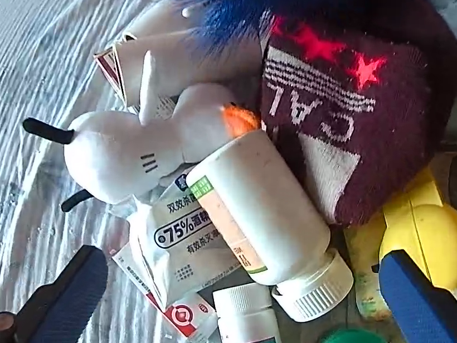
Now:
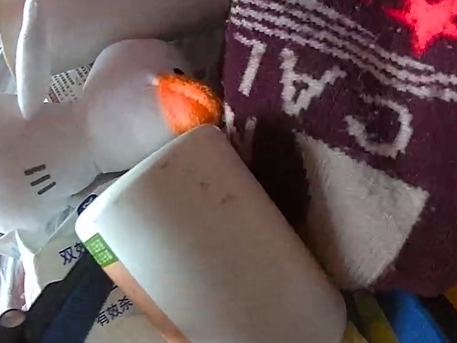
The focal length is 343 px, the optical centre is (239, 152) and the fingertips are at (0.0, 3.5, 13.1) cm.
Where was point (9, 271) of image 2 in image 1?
[101, 235]
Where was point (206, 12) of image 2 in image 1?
[248, 68]
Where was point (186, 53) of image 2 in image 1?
[233, 92]
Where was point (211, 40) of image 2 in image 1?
[248, 85]
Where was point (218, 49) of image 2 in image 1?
[254, 90]
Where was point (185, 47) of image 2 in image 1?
[231, 88]
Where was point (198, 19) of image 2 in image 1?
[242, 72]
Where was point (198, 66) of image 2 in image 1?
[241, 100]
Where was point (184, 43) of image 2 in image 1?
[230, 86]
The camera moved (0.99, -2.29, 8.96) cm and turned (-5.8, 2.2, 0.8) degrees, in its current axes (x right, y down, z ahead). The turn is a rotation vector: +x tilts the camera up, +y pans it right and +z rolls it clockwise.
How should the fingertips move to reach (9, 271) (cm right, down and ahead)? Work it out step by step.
Match in image 1: (101, 235)
Lens distortion: too large to triangulate
Depth by eye ≈ 13.9 cm
Right of the camera ≈ -11.8 cm
Down from the camera ≈ 6.1 cm
Offset = (right, down, depth) - fingertips = (-11.8, 6.1, 13.9) - (0.0, 3.5, 13.1) = (-11.8, 2.6, 0.8) cm
Would the fingertips close on that exact spot? no
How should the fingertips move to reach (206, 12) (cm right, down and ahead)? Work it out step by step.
Match in image 1: (248, 68)
Lens distortion: small
With the camera's turn undone = (248, 68) rotated by (5.8, -2.2, -0.8) degrees = (233, 30)
Shift in x = 233 - 206 = 27 px
Pixels from centre = 233 - 239 = -6 px
Depth = (focal length × move right - pixels from centre × move ahead) / shift = (343 × 0.99 - (-6) × 8.96) / 27 = (339.57 - (-53.76)) / 27 = 393.33 / 27 = 14.6 cm
Right of the camera ≈ -1.5 cm
Down from the camera ≈ -6.4 cm
Offset = (right, down, depth) - fingertips = (-1.5, -6.4, 14.6) - (0.0, 3.5, 13.1) = (-1.5, -9.9, 1.5) cm
Would the fingertips close on that exact spot? no
